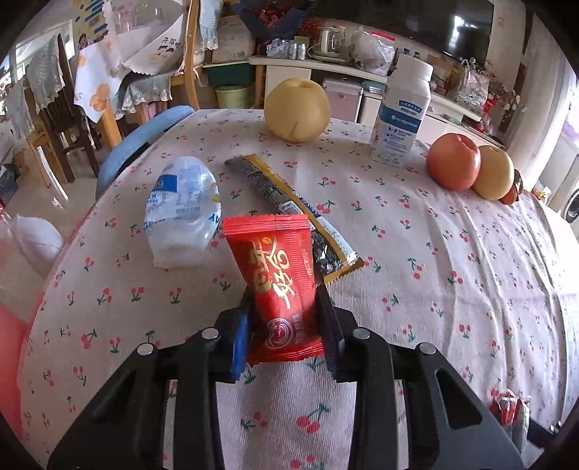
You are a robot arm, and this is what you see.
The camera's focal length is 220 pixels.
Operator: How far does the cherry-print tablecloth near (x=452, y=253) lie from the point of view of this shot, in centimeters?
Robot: 15.9 cm
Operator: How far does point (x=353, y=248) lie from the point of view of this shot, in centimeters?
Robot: 15.8 cm
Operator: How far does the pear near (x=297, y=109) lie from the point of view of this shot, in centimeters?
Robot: 21.1 cm
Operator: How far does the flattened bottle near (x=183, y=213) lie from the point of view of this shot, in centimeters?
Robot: 14.3 cm
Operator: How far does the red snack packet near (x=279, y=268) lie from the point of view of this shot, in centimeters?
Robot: 10.1 cm
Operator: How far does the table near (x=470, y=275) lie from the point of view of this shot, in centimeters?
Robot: 14.5 cm
